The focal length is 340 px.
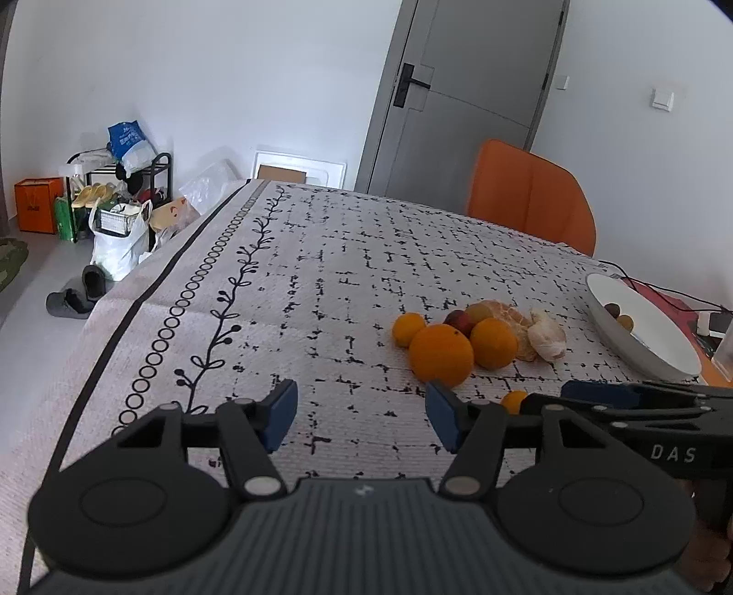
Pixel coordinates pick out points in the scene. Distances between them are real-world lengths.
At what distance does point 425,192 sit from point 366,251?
151.4cm

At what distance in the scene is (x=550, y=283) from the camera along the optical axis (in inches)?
15.71

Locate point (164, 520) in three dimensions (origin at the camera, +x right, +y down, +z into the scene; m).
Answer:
(-0.035, 0.038, 0.043)

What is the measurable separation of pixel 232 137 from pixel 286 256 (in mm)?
1539

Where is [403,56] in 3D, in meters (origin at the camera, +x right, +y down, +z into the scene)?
(0.187, -1.190, 1.299)

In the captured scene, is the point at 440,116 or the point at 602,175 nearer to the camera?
the point at 602,175

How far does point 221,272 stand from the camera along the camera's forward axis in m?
0.255

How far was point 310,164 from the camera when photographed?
1.578 meters

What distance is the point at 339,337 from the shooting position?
0.227 meters

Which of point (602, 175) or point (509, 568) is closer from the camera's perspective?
point (509, 568)

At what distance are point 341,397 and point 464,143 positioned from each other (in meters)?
1.736

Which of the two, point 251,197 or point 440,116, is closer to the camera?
point 251,197

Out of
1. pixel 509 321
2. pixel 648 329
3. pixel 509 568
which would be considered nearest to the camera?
pixel 509 568

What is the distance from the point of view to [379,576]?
38 millimetres

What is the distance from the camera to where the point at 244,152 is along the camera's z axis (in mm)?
1527

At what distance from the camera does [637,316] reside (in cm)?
37.5

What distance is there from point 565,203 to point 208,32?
5.662ft

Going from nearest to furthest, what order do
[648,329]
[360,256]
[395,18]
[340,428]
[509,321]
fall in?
[340,428], [509,321], [360,256], [648,329], [395,18]

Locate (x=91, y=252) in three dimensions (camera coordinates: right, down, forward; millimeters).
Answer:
(-1481, -293, 1399)

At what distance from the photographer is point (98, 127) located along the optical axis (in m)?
1.278

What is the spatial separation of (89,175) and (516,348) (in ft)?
6.688

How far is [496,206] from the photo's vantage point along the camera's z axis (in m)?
0.757

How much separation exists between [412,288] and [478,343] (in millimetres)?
86
